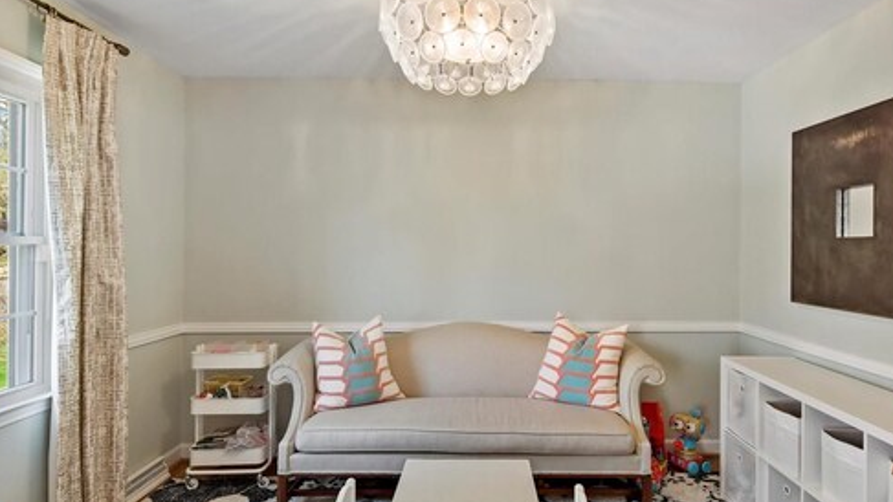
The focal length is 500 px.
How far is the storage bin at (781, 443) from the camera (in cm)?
224.8
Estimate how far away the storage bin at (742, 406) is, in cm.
258.6
